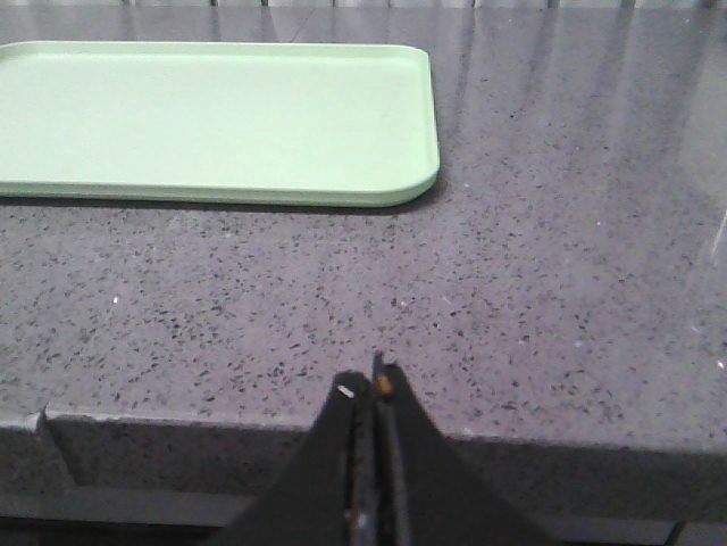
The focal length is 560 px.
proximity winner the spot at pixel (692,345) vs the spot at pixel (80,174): the spot at pixel (692,345)
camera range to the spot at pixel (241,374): 19.1 cm
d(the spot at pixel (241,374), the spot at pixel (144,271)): 8.0 cm
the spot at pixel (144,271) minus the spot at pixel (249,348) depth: 4.0 cm
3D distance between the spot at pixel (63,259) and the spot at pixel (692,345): 25.6 cm
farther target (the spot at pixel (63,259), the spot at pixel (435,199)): the spot at pixel (435,199)
